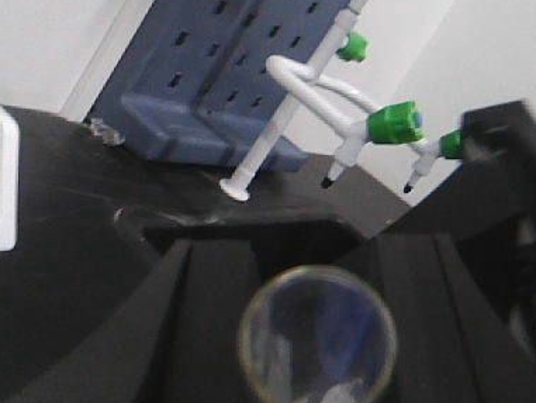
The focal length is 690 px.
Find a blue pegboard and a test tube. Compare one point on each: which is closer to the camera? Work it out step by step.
Blue pegboard: at (192, 95), depth ≈ 91.9 cm
Test tube: at (317, 338), depth ≈ 9.5 cm
Depths: 9.5 < 91.9
Answer: test tube
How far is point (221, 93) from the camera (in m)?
0.968
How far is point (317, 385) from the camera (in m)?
0.091
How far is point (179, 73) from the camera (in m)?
0.873
